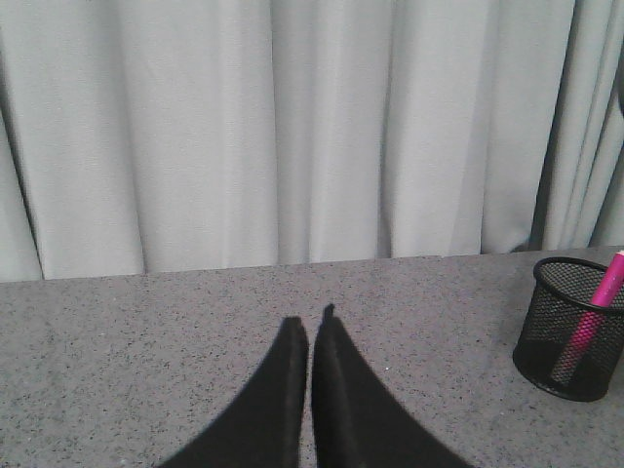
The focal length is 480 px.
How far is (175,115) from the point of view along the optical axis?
1.718ft

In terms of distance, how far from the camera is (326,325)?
10.7 cm

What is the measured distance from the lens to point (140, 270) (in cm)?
56.8

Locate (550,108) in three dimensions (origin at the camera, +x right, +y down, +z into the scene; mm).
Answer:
(308, -138, 629)

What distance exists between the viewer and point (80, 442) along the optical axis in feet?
1.14

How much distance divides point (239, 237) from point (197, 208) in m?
0.06

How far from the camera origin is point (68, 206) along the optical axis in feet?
1.67

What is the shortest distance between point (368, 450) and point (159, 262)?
0.56 m

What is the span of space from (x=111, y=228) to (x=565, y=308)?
451mm

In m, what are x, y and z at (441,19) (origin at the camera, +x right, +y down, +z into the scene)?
(0.137, -0.208, 0.517)

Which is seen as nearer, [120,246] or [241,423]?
[241,423]

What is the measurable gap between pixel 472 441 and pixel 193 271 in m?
0.35

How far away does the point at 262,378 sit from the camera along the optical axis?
8.3 cm

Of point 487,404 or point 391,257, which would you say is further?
point 391,257

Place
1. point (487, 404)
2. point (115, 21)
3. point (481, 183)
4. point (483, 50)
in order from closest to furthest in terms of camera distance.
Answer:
point (487, 404), point (115, 21), point (483, 50), point (481, 183)

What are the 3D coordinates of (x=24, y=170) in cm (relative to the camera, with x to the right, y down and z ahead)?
(-29.0, -4.5, 48.9)

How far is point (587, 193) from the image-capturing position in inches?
27.81

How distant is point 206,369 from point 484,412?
0.775ft

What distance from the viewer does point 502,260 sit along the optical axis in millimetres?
644

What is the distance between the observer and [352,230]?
0.62 meters

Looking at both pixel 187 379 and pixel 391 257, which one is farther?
pixel 391 257

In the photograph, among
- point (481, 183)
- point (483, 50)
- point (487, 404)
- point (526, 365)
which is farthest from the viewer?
point (481, 183)

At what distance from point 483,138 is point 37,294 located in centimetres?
53.4
